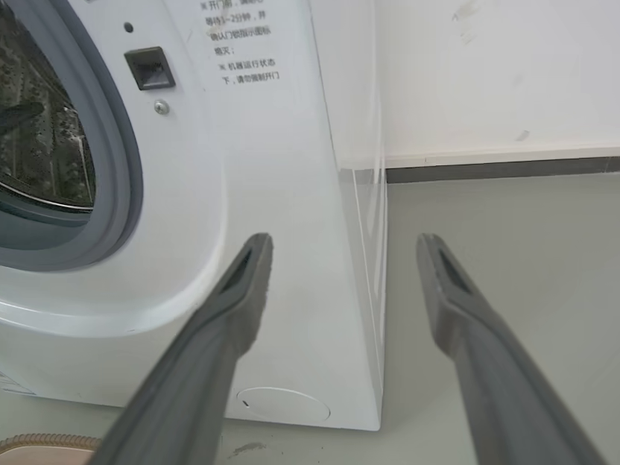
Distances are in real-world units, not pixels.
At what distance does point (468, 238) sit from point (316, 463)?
19.32 inches

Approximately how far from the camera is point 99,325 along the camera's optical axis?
1.329 feet

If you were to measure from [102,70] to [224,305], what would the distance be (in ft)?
0.665

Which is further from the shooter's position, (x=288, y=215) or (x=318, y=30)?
(x=288, y=215)

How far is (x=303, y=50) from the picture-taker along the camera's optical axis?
169 millimetres

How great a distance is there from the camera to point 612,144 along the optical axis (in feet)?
2.377

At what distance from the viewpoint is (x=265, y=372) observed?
0.400 metres

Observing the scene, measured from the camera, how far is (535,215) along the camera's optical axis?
0.727m

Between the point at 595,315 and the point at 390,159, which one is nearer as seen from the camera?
the point at 595,315

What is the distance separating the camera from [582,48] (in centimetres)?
62.4

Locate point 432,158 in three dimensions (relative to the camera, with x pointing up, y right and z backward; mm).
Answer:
(175, 286, -838)

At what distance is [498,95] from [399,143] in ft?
0.744

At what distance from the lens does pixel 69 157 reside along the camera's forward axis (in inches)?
24.43

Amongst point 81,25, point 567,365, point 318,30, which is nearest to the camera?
point 318,30

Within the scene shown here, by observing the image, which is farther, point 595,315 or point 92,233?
point 595,315

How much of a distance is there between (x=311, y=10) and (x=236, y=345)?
0.485 feet

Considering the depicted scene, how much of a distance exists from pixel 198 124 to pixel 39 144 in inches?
20.04

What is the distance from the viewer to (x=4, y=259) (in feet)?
1.226

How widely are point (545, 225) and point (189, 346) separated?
2.627 ft

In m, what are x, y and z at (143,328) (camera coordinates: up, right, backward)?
(-0.094, -0.164, -0.377)

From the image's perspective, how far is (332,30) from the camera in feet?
0.673

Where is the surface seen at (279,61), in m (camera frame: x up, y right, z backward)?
(0.082, -0.014, -0.174)

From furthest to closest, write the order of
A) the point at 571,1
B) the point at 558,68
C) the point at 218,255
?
the point at 558,68 > the point at 571,1 > the point at 218,255
